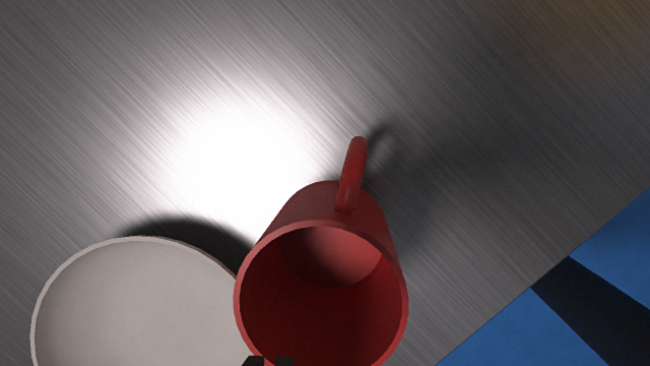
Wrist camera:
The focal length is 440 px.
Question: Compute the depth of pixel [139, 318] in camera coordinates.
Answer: 330 mm

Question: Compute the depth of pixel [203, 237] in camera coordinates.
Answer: 321 mm

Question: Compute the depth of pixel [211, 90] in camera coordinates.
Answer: 303 mm

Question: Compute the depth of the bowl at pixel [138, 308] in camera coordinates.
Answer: 329 mm

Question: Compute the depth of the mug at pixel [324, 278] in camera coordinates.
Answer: 316 mm

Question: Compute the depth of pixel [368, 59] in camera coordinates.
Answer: 293 mm

